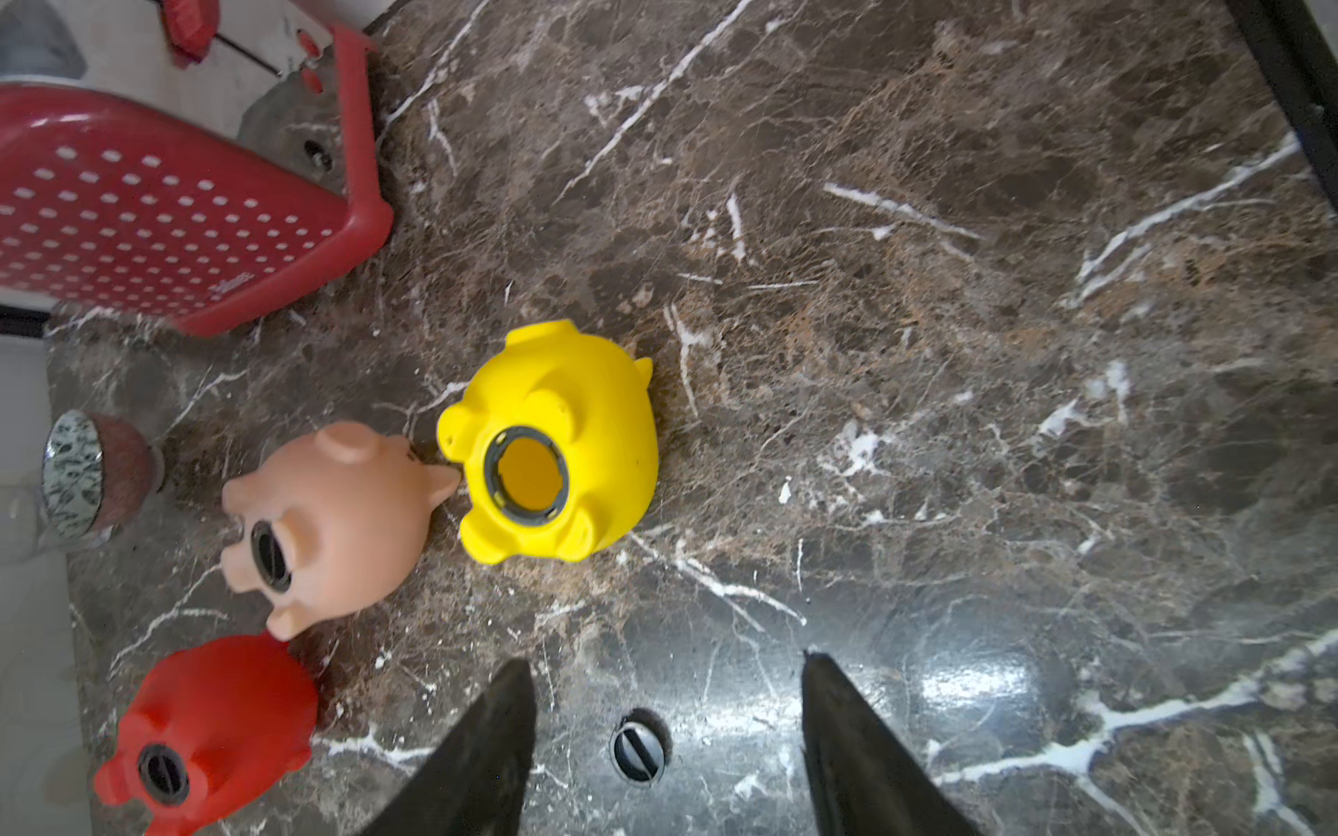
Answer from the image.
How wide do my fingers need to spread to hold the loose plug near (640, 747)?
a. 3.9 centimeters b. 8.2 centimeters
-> a. 3.9 centimeters
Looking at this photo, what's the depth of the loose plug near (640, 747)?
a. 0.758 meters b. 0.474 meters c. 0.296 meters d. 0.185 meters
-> c. 0.296 meters
